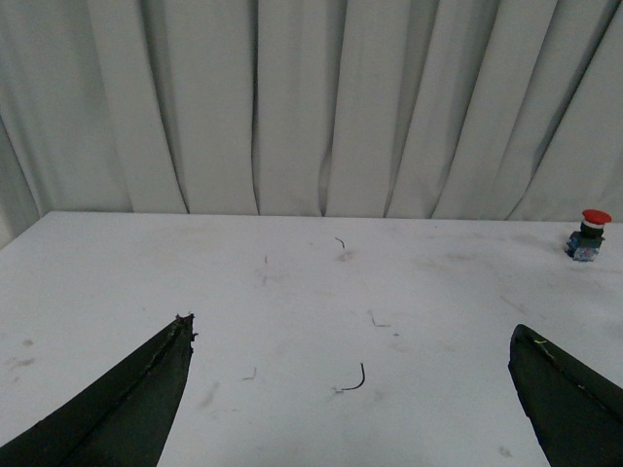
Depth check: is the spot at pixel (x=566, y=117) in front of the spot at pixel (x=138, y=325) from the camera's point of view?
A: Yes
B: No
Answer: B
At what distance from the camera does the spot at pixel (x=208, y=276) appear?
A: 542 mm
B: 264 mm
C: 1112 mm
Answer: A
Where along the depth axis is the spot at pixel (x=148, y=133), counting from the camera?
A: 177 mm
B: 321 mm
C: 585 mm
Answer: C
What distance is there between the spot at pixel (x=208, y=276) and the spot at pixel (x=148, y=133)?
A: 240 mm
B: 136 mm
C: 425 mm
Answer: A
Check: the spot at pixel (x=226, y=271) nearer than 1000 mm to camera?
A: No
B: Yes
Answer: B
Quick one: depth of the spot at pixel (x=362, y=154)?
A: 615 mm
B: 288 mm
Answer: A
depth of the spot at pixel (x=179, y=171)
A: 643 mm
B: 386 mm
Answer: A
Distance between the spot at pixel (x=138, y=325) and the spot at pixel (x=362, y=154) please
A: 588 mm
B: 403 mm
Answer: B
